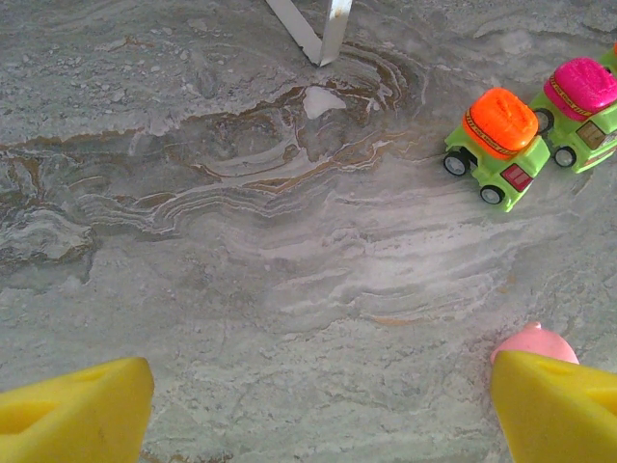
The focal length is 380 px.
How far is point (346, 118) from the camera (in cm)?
19.2
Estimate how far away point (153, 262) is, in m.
0.157
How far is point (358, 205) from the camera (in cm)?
17.9
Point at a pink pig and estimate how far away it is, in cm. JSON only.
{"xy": [534, 340], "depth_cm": 14.9}
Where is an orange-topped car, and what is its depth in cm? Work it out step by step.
Pixel: (496, 144)
Edges: (462, 117), (534, 176)
Span in the image = √((534 - 462)² + (176 - 117)²) = 93 px
Real span ≈ 4.1 cm
Distance = focal length × real span / span in the image = 380 × 4.1 / 93 = 16.8 cm
